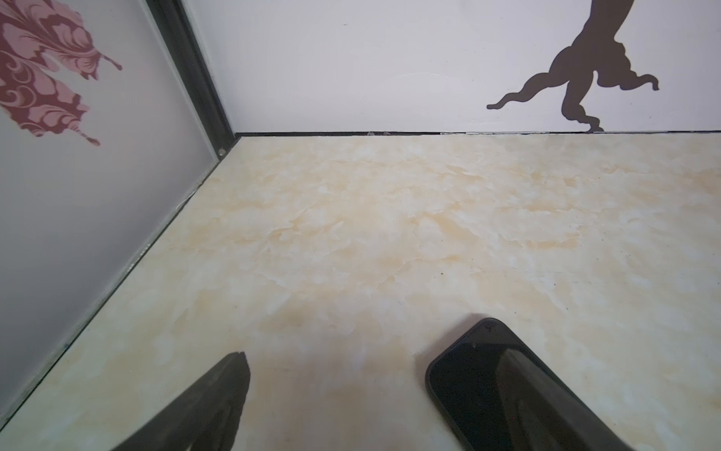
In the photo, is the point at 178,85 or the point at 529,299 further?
the point at 178,85

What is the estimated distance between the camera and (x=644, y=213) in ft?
0.896

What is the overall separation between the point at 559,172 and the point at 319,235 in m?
0.312

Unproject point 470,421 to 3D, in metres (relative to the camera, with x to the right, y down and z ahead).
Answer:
(0.066, 0.109, 0.160)

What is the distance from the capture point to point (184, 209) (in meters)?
0.331

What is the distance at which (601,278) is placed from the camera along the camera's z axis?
0.743 ft

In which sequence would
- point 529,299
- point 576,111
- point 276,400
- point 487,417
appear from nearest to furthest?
point 487,417 < point 276,400 < point 529,299 < point 576,111

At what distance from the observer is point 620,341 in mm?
191

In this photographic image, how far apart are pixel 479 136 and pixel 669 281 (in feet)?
0.882

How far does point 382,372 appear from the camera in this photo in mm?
191

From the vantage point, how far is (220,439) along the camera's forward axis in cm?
8.5

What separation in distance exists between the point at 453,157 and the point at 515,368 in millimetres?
327

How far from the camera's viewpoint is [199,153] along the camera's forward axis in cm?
45.2

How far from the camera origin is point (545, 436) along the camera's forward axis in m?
0.075

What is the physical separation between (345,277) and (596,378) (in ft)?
0.638

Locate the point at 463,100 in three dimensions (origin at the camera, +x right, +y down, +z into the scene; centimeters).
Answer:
(16.9, -19.1, 42.3)

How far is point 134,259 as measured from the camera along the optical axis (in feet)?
1.135

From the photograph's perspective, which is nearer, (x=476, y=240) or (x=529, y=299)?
(x=529, y=299)

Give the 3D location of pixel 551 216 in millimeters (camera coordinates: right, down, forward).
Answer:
(208, -10, 281)

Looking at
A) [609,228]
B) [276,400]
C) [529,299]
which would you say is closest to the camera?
[276,400]

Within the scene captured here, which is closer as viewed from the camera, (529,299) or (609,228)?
(529,299)

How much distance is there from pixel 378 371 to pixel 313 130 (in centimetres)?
39.4

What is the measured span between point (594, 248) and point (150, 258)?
1.442ft
